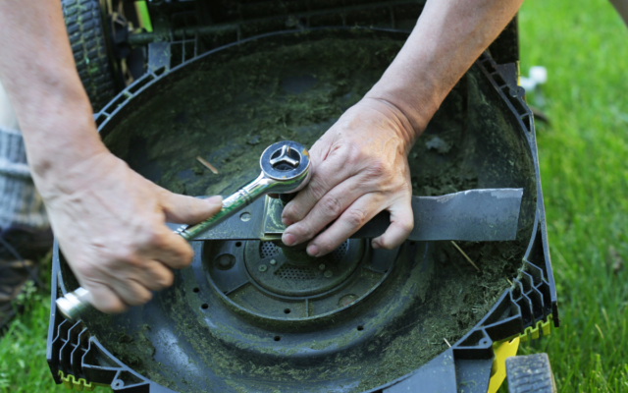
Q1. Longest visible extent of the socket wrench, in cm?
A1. 25.4 centimetres

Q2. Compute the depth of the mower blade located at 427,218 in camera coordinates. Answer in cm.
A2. 78.8 centimetres

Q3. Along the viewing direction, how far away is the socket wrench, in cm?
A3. 72.6 centimetres

